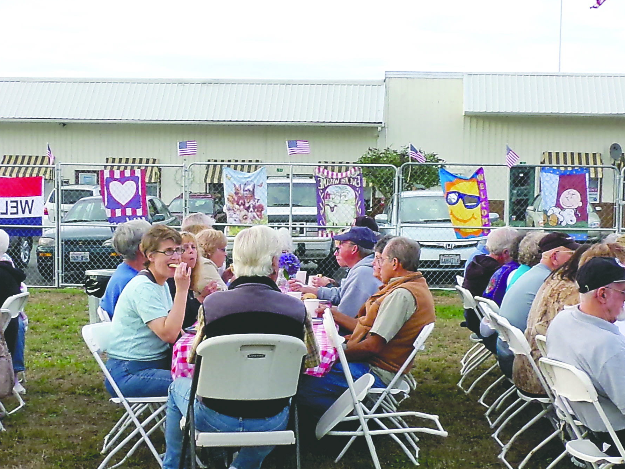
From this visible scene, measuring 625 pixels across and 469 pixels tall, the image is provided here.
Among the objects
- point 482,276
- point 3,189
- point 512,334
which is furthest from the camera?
point 3,189

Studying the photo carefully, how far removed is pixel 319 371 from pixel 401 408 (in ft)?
5.92

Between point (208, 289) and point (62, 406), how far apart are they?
6.22ft

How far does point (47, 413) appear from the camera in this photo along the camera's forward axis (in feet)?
23.5

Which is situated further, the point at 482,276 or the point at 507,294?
the point at 482,276

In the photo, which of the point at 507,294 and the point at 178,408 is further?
the point at 507,294

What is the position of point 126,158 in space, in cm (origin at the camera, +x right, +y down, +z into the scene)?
(-572, -234, 3086)

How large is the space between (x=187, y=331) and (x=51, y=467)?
126 cm

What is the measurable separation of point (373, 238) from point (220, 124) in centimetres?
2375

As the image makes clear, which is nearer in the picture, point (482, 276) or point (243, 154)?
point (482, 276)

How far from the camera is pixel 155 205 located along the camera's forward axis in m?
15.8

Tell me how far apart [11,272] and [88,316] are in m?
4.01

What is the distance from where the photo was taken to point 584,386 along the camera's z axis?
4.49 m

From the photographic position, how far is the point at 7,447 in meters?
6.25

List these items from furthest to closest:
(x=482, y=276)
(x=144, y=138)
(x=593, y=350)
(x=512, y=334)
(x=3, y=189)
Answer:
(x=144, y=138), (x=3, y=189), (x=482, y=276), (x=512, y=334), (x=593, y=350)

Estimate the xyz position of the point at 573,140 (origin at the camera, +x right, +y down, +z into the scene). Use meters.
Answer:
(7.98, -2.87, 31.38)

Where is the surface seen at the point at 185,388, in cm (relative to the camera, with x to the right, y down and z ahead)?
(-65, 78, 510)

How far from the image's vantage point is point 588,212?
48.1 feet

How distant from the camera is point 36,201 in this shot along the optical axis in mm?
14015

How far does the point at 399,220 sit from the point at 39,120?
18.7 metres

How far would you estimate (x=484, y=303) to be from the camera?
6786 millimetres

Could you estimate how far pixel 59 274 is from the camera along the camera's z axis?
14.4 metres

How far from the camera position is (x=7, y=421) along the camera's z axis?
6.88m
